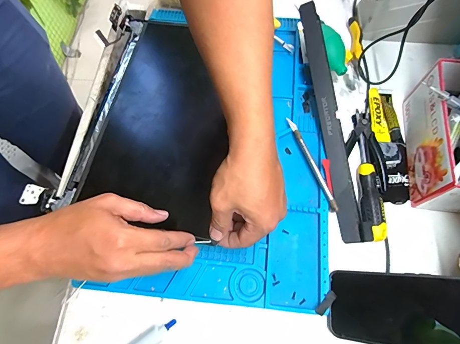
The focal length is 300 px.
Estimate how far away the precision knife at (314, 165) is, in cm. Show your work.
Edge pixels: (289, 119), (336, 212)
True size parallel to the image plane ≈ 14.6 cm
Apparent size = √((336 − 289)² + (212 − 119)²) = 104 px
Depth = focal length × true size / apparent size = 300 × 14.6 / 104 = 42.1 cm
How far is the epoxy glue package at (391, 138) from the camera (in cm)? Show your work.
Edge pixels: (377, 88), (396, 204)
True size parallel to the image plane ≈ 17.1 cm
Apparent size = √((396 − 377)² + (204 − 88)²) = 118 px
Depth = focal length × true size / apparent size = 300 × 17.1 / 118 = 43.5 cm
